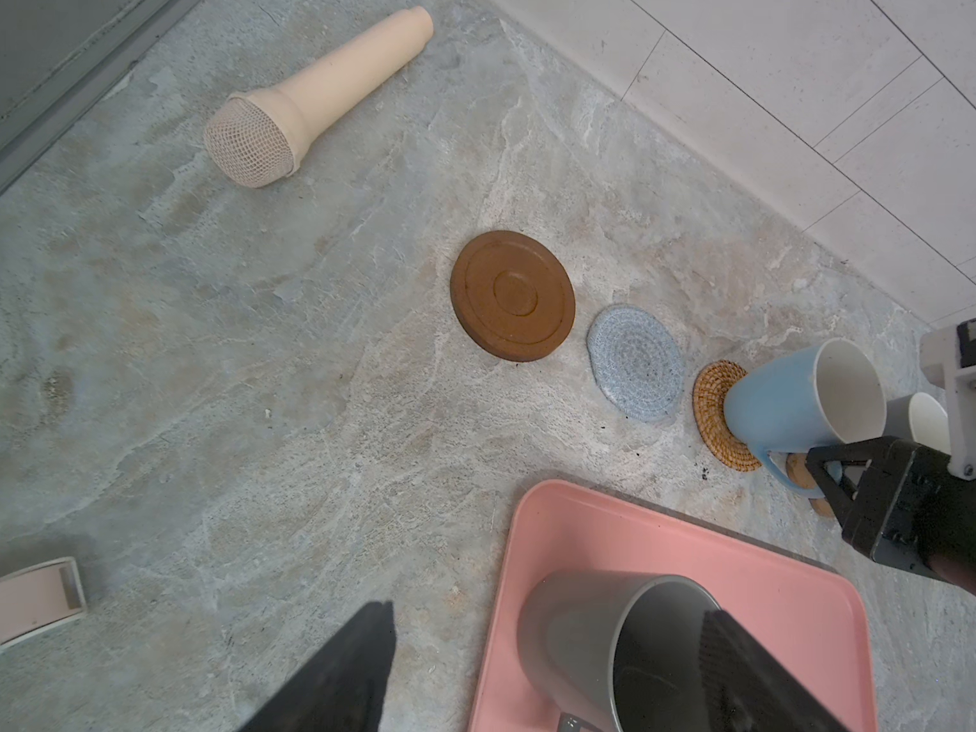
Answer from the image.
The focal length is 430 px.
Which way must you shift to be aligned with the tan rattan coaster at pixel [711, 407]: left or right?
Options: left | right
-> right
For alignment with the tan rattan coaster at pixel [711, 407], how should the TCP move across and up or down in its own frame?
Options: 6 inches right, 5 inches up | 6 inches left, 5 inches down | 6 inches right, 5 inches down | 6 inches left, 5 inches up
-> 6 inches right, 5 inches down
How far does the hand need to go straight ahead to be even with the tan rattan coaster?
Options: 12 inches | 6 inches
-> 12 inches
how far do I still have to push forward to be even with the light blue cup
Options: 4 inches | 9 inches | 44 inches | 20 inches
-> 9 inches
